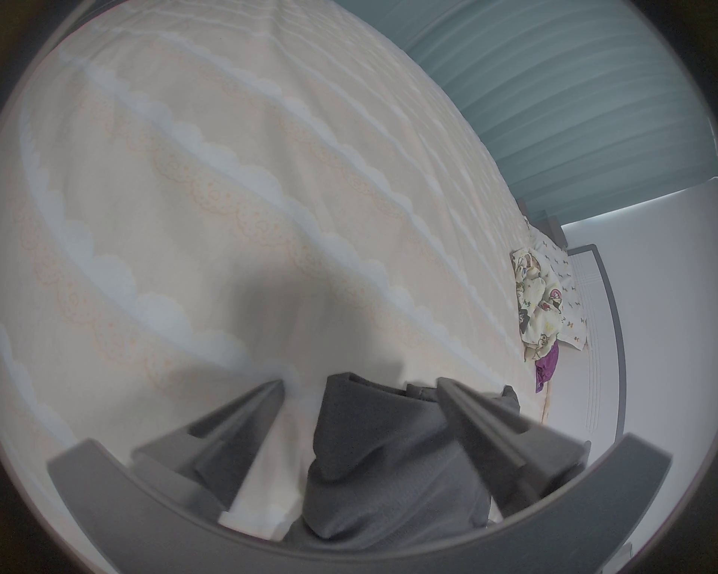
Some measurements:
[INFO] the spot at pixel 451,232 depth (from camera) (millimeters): 201
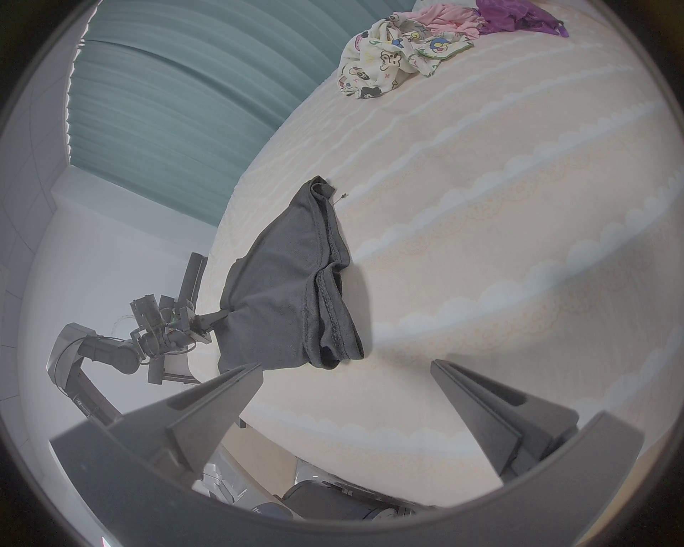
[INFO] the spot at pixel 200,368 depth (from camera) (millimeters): 506
